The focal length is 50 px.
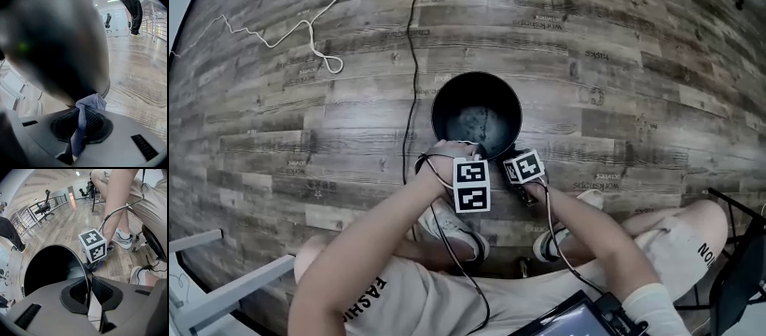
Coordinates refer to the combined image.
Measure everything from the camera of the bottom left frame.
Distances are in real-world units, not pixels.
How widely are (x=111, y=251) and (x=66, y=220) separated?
0.978 metres

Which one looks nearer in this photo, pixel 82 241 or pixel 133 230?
pixel 82 241

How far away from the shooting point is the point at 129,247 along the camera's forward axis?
0.948 ft

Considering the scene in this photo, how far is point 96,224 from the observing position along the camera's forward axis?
55.7cm

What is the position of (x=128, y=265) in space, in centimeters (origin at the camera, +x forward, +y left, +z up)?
(25.4, -30.9, -9.3)

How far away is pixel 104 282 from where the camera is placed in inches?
2.70

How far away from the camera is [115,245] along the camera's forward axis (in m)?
0.203

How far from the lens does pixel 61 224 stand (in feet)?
2.584

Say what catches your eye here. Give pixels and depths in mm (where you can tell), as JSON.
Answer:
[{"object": "office chair", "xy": [44, 208]}, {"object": "railing", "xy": [24, 218]}, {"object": "bin", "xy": [49, 266], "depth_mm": 180}, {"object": "person", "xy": [0, 226]}]

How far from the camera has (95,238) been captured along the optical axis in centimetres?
13.0

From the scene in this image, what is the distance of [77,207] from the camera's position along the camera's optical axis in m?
1.299

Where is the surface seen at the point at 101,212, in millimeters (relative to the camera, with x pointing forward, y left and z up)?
(746, -330, 774)

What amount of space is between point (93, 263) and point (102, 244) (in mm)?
110

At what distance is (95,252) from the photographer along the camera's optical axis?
0.135 meters

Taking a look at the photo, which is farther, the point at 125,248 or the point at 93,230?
the point at 125,248

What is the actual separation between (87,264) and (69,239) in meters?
0.352

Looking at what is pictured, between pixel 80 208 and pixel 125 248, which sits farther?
pixel 80 208

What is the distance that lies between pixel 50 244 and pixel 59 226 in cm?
37.1
